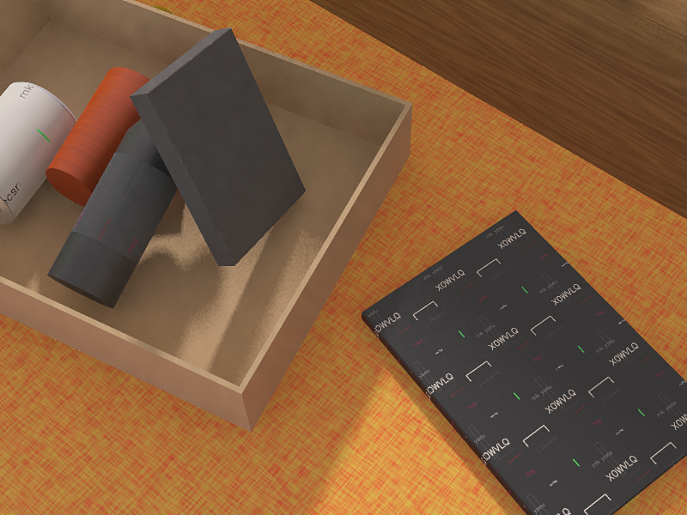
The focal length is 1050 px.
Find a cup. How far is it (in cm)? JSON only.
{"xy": [96, 136], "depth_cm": 89.8}
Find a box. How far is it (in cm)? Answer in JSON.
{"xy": [220, 145], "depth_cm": 84.4}
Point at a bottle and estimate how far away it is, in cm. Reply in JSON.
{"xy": [117, 221], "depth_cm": 84.3}
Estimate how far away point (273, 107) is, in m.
0.991
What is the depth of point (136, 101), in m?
0.795
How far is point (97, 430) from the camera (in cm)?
83.1
